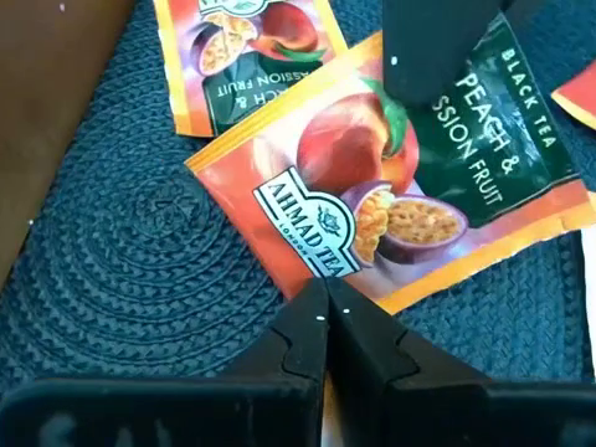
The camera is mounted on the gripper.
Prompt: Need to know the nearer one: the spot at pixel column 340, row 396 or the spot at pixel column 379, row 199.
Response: the spot at pixel column 340, row 396

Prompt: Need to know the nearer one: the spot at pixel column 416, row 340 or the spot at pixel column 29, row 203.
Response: the spot at pixel column 416, row 340

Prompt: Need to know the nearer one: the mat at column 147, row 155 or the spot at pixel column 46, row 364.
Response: the spot at pixel column 46, row 364

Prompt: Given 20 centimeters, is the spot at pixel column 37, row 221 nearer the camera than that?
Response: yes

